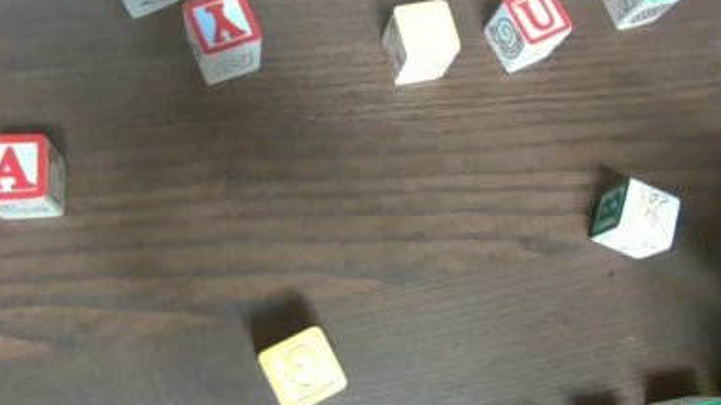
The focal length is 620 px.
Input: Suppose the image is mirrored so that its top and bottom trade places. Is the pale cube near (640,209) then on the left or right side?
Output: right
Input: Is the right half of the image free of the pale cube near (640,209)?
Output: no
